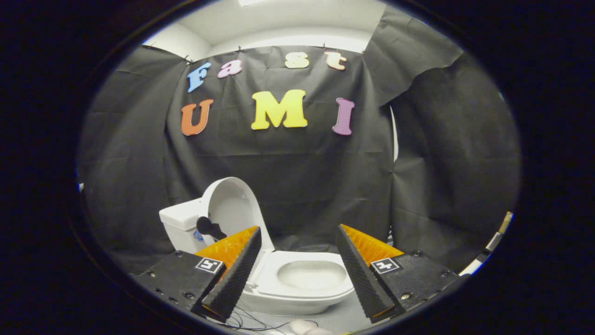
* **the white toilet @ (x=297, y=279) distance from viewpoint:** 444 mm
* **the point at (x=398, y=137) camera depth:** 821 mm
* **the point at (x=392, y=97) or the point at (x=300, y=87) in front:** the point at (x=392, y=97)
